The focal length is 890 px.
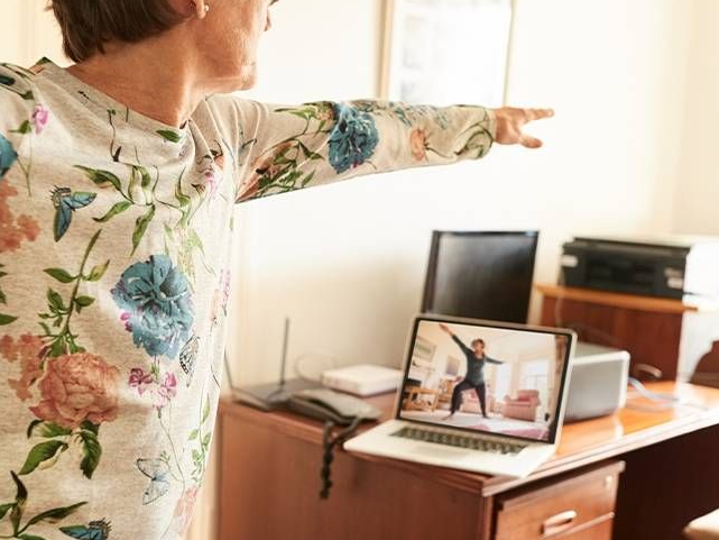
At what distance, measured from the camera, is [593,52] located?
10.6 ft

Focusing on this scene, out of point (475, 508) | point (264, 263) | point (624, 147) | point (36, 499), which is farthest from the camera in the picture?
point (624, 147)

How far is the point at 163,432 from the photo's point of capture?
0.92 meters

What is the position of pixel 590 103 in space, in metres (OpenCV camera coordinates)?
(0.82, -0.59, 3.25)

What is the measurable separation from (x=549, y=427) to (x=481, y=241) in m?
0.68

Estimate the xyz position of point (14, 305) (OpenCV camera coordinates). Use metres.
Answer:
(-0.32, 0.03, 0.81)

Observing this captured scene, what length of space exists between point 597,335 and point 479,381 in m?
0.96

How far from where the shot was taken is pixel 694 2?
3722 millimetres

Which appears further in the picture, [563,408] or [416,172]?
[416,172]

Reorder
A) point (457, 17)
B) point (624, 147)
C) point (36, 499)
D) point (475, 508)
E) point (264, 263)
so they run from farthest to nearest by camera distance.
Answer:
point (624, 147)
point (457, 17)
point (264, 263)
point (475, 508)
point (36, 499)

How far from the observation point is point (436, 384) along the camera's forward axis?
202cm

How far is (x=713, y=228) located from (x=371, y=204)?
72.2 inches

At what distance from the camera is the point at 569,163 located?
10.5 ft

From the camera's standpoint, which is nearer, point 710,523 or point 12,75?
point 12,75

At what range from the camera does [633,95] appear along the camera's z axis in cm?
348

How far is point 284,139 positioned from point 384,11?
1.33 m

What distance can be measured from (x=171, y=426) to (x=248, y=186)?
1.35 feet

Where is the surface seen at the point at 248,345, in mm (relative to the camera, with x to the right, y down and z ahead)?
(-283, 192, 2250)

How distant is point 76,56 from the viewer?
97cm

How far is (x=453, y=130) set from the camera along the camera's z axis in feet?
4.78

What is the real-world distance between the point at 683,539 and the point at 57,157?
246 centimetres

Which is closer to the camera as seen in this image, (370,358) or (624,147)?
(370,358)

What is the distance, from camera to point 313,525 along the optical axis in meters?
2.02
